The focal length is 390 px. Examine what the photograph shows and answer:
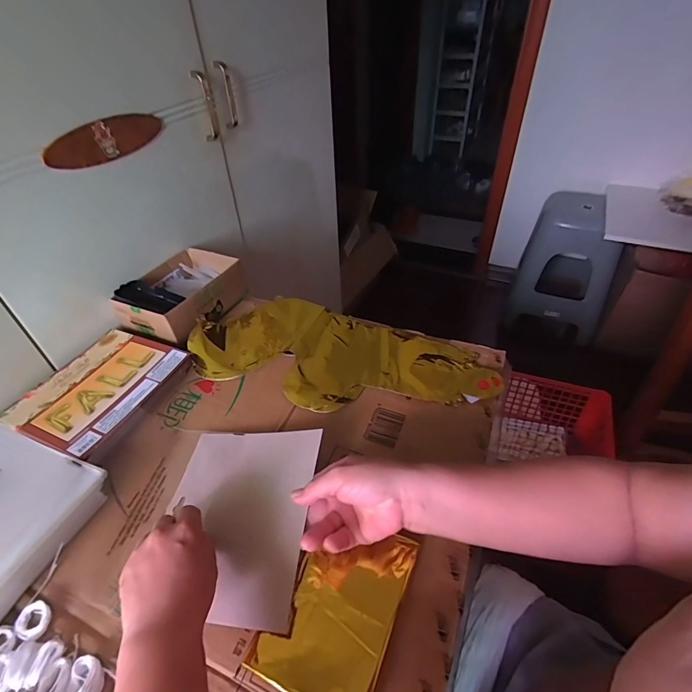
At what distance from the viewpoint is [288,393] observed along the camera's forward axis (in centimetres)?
53.8

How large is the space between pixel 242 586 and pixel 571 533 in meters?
0.294

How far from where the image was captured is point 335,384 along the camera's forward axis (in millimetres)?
549

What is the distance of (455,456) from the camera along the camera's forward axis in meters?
0.467

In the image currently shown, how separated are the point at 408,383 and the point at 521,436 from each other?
1.881 ft

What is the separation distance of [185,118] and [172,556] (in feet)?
2.286

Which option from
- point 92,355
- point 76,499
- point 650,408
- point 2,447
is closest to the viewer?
point 76,499

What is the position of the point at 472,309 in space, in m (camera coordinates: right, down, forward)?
(0.655, -0.186, 2.067)

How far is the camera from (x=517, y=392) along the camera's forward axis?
98.8 centimetres

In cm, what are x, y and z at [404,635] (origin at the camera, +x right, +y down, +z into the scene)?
(5.1, 25.4, 33.7)

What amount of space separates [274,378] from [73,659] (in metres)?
0.354

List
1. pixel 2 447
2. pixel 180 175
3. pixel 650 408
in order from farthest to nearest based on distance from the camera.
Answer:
pixel 650 408 > pixel 180 175 > pixel 2 447

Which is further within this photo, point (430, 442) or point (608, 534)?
point (430, 442)

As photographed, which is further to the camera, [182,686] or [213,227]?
[213,227]

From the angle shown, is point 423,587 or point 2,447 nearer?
point 423,587

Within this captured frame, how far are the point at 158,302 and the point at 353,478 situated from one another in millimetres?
474

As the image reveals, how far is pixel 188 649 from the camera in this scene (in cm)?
25.6

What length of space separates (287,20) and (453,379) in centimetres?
117.0

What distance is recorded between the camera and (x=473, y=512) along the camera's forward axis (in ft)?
1.099

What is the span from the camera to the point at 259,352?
2.020ft

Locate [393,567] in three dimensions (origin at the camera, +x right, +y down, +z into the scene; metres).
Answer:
(0.046, 0.214, 0.374)

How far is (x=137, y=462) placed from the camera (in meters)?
0.466

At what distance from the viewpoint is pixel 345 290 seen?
203.6 cm
